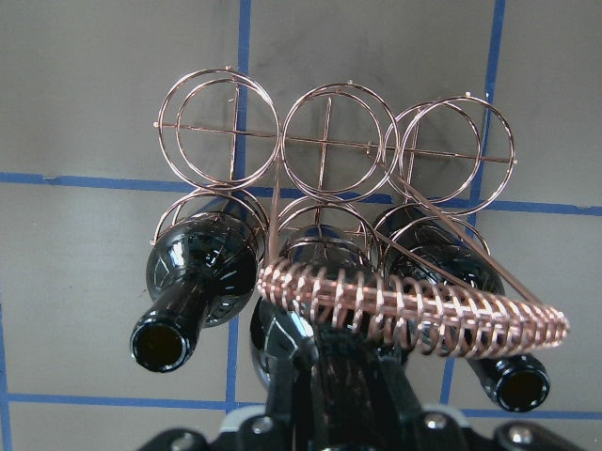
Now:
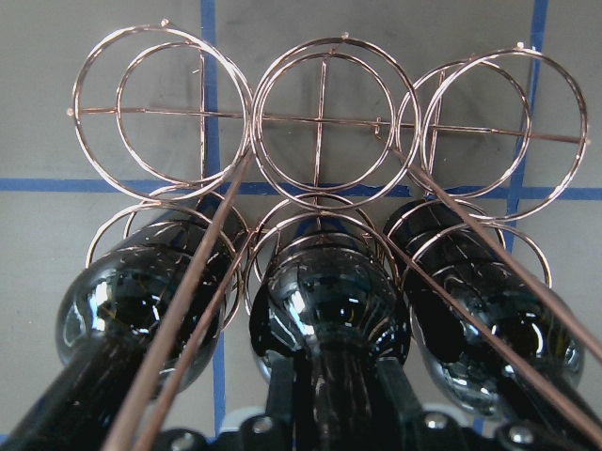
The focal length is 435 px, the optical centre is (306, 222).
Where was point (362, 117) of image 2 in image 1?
[357, 141]
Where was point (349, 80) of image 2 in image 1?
[348, 112]
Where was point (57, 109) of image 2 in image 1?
[119, 124]
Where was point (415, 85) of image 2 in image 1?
[397, 118]
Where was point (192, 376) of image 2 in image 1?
[241, 308]
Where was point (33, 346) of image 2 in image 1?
[79, 316]
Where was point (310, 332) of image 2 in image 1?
moved
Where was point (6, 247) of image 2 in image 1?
[66, 232]
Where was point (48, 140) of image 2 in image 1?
[110, 147]
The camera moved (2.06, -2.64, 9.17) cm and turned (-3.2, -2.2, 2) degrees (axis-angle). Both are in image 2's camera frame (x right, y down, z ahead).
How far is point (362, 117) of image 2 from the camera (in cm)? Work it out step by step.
Match in image 1: (357, 141)
Lens distortion: small
Without the rotation = (357, 141) rotated by (3.2, 2.2, -2) degrees = (371, 113)
Shift in x = 371 − 362 = 9 px, too small to triangulate
Estimated depth ≈ 32.8 cm
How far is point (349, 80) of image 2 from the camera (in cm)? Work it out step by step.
Match in image 1: (348, 112)
Lens distortion: small
Without the rotation = (348, 112) rotated by (3.2, 2.2, -2) degrees = (361, 83)
Shift in x = 361 − 349 = 12 px
Pixels from centre = 361 − 306 = 55 px
Depth = (focal length × move right − pixels from centre × move ahead) / shift = (435 × 2.06 − 55 × 9.17) / 12 = (896.1 − 504.35) / 12 = 391.75 / 12 = 32.6 cm
